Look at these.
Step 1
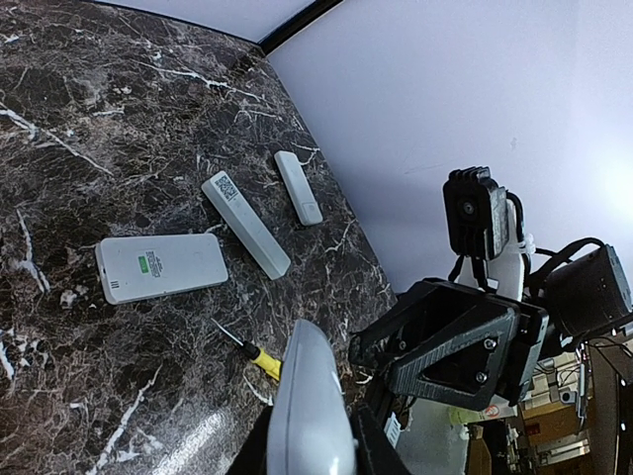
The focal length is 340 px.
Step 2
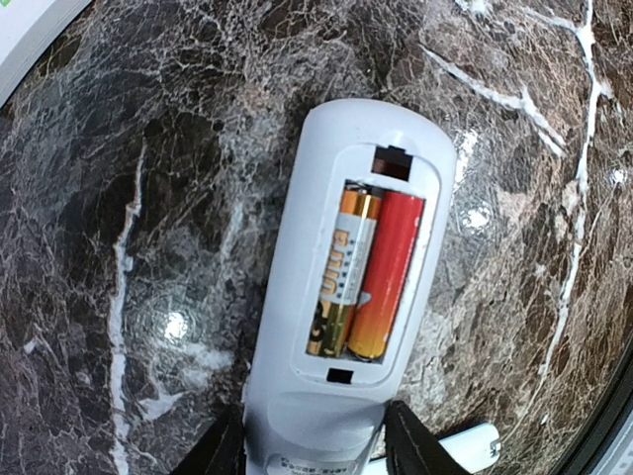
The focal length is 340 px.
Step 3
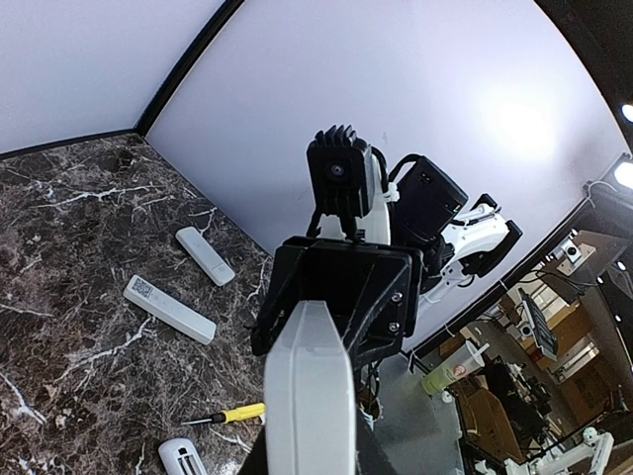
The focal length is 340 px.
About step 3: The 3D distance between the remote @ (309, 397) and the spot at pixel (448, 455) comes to 90.7 centimeters.
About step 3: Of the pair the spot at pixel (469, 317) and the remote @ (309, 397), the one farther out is the spot at pixel (469, 317).
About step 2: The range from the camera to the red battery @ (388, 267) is 8.0 centimeters.
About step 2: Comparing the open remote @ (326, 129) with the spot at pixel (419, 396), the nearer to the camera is the open remote @ (326, 129).
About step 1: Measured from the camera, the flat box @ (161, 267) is 28.4 centimeters away.
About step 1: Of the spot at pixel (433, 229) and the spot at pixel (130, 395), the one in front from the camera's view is the spot at pixel (130, 395).
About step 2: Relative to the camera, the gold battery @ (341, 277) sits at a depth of 8.0 centimeters.
